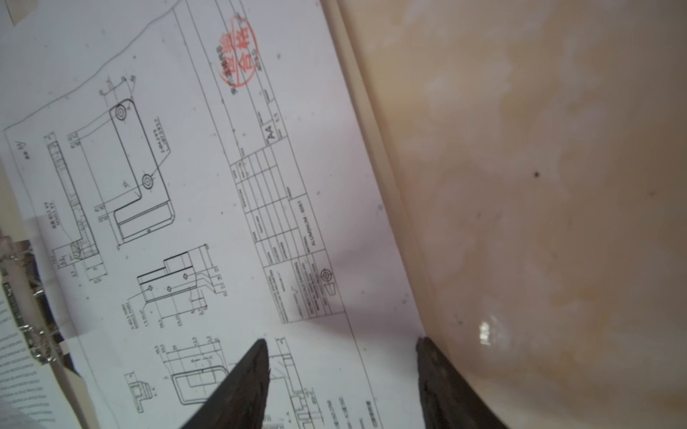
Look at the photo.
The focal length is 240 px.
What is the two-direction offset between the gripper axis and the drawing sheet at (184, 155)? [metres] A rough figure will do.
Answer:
left 0.07 / up 0.06
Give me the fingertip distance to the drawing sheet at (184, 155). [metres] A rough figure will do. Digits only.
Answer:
0.11
